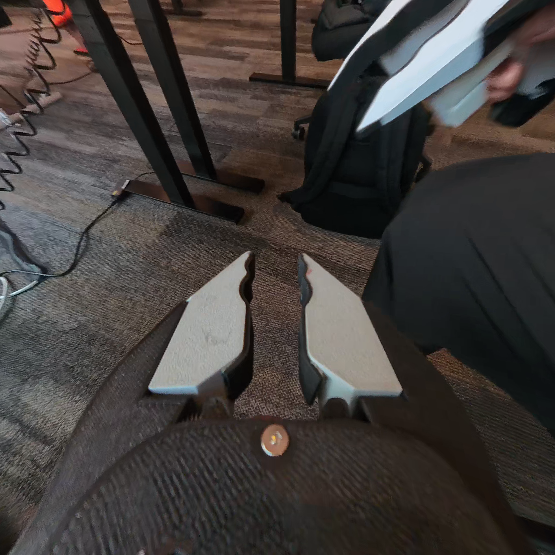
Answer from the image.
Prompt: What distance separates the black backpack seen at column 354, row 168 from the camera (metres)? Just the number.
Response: 0.636

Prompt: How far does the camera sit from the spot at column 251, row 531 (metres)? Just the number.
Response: 0.039

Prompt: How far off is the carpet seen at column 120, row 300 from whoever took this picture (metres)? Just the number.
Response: 0.774

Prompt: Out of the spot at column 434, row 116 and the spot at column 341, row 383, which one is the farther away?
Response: spot at column 434, row 116

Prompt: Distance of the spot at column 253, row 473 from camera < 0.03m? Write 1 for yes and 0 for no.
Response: 0

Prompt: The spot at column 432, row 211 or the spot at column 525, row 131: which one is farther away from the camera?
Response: spot at column 525, row 131

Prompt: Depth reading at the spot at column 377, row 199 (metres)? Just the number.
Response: 0.689

